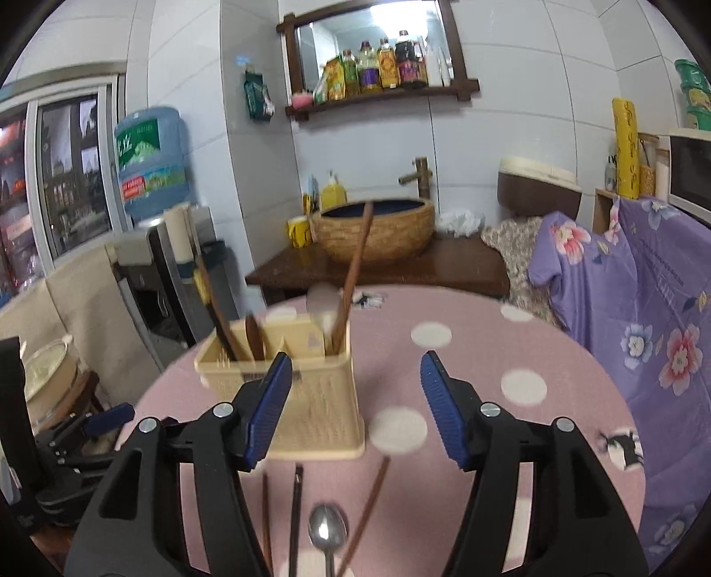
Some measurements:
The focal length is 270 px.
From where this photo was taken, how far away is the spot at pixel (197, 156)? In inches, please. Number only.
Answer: 31
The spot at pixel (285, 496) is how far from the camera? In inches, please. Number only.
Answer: 9
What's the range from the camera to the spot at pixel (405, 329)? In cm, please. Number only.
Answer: 49
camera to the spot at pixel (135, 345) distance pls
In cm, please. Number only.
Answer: 84
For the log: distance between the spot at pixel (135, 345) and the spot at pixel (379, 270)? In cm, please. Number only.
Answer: 103
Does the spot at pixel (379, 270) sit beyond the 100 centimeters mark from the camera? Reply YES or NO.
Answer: NO.
